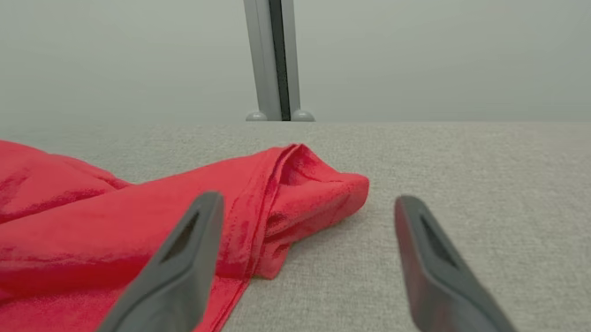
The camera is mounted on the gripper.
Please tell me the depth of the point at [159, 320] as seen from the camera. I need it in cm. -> ~7.2 centimeters
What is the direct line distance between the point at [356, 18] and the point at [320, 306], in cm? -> ~52.6 centimeters
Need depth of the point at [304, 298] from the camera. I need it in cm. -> ~21.3 centimeters
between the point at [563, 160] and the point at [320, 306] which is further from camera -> the point at [563, 160]
